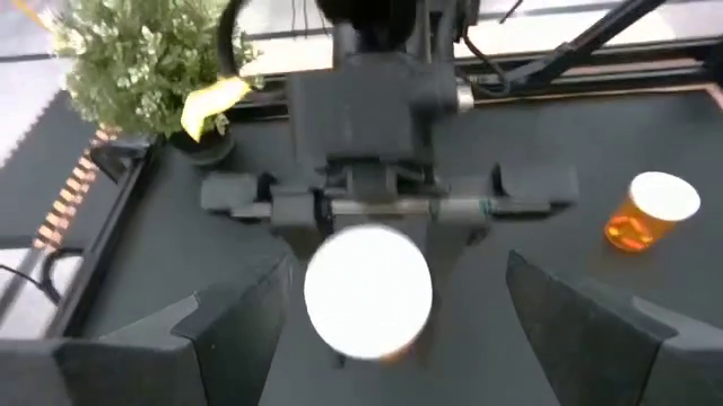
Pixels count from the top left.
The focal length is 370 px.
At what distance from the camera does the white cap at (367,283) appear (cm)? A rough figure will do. 13 cm
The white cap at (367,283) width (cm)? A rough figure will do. 4 cm
